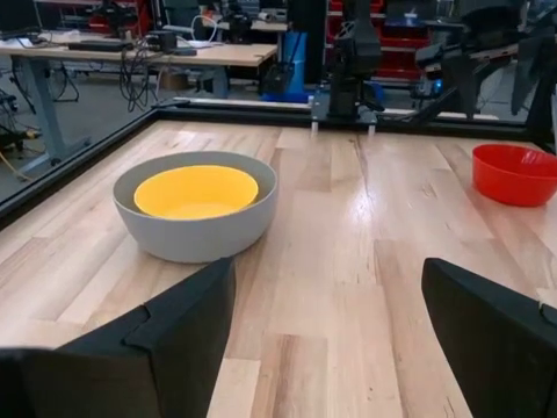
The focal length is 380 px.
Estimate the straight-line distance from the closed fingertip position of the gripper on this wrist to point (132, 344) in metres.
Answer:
0.062

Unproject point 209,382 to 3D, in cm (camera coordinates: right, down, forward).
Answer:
(-1.6, 4.0, 8.6)

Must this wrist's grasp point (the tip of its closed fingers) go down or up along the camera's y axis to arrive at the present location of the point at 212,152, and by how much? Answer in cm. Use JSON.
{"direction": "up", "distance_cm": 8.4}

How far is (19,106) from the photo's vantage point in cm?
327.2

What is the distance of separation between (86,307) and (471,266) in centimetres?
34.4

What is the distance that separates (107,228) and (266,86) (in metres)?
2.088

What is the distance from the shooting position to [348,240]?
1.278ft

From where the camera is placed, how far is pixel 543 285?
0.331 m

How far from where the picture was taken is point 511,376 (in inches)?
2.66

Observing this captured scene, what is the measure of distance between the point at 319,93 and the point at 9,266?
666mm

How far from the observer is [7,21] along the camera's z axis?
13.507 ft

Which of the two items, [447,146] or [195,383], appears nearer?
[195,383]

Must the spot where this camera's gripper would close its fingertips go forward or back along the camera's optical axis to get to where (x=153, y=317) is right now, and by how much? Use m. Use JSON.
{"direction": "back", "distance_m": 0.038}

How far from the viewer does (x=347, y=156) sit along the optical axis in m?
0.603

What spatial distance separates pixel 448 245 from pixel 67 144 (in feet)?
10.152

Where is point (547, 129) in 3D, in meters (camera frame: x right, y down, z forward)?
(0.494, -0.146, 0.660)

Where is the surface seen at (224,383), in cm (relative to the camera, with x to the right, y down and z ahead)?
(-3.5, 11.3, 24.3)

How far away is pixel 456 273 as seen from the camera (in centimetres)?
9.0

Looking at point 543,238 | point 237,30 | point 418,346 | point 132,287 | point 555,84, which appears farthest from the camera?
point 237,30

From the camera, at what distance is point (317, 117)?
0.713 m

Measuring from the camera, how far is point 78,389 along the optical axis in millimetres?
44

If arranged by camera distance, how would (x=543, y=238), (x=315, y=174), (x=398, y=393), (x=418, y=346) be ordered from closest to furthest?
(x=398, y=393) → (x=418, y=346) → (x=543, y=238) → (x=315, y=174)

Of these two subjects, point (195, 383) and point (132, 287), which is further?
point (132, 287)

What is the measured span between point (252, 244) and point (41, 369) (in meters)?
0.344

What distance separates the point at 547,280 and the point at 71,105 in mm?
4353

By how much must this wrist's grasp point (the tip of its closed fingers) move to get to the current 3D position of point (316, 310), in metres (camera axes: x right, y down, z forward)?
(0.015, 0.062, 0.192)

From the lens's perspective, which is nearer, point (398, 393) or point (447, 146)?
point (398, 393)
